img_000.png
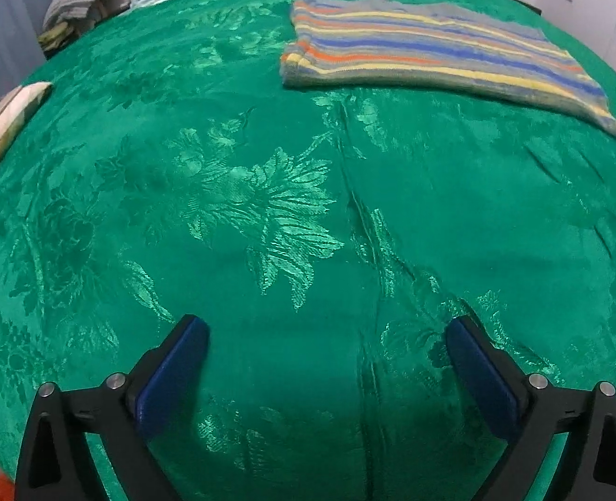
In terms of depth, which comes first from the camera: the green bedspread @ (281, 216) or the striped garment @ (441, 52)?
the green bedspread
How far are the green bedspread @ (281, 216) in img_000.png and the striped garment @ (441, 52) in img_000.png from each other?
22.9 centimeters
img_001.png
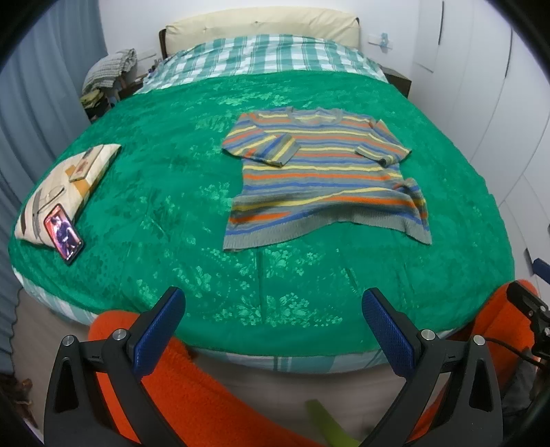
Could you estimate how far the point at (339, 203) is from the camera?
32.1 centimeters
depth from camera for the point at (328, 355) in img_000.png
10.7 centimeters
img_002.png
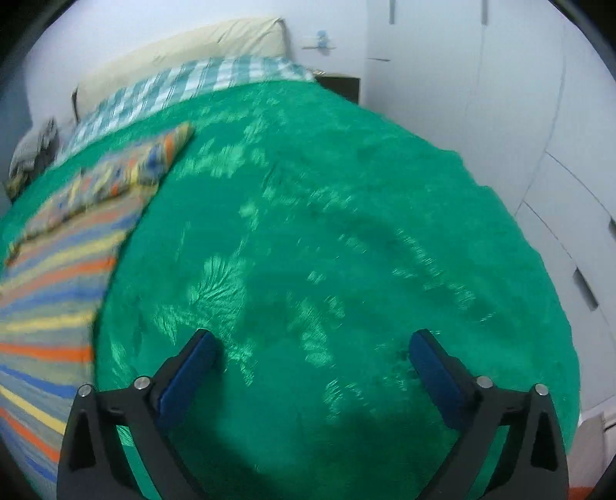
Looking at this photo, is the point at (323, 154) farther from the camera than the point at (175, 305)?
yes
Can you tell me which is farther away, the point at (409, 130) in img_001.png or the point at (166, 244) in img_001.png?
the point at (409, 130) in img_001.png
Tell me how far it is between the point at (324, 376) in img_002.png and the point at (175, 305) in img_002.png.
9.5 centimeters
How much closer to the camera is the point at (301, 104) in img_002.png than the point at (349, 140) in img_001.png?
9.9 centimeters
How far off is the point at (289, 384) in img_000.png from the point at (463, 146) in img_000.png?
16.7 centimeters
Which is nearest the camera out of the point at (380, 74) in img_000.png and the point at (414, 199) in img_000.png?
the point at (414, 199) in img_000.png
